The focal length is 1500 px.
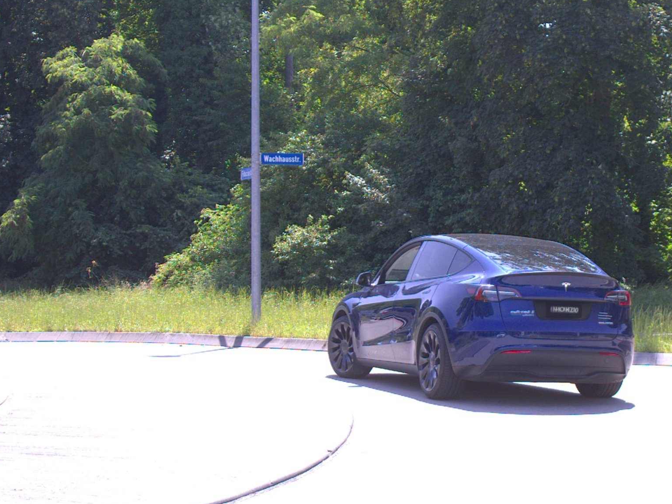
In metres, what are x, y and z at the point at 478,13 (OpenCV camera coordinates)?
(3.29, -5.47, 34.66)

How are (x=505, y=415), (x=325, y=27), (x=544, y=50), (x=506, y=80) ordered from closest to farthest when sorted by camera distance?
1. (x=505, y=415)
2. (x=544, y=50)
3. (x=506, y=80)
4. (x=325, y=27)

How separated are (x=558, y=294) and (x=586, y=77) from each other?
25.4 m

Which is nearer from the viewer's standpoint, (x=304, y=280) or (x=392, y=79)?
(x=304, y=280)

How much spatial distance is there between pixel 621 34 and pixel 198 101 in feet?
84.6

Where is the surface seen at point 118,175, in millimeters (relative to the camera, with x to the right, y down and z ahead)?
(-6948, -2426, 48069)

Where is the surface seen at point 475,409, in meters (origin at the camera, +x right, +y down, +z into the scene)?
(1.25, 1.41, 13.48)

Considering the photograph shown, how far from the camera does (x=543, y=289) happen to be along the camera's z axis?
43.5ft

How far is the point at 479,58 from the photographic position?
37.2 meters

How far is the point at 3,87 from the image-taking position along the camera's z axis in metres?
54.9

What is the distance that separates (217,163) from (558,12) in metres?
25.4

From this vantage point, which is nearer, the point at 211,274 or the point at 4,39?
the point at 211,274

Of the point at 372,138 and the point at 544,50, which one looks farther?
the point at 372,138

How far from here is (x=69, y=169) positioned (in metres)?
48.8

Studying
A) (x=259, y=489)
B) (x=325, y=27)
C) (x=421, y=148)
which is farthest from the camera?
(x=325, y=27)

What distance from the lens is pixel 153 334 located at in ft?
84.7

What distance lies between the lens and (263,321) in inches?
999

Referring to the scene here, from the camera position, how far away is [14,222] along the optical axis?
183 ft

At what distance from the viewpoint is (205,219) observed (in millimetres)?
48856

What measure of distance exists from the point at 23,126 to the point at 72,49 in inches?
129

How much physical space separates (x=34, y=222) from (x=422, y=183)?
14506mm

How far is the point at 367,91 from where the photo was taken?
43.8 meters

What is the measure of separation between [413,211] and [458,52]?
3854 millimetres
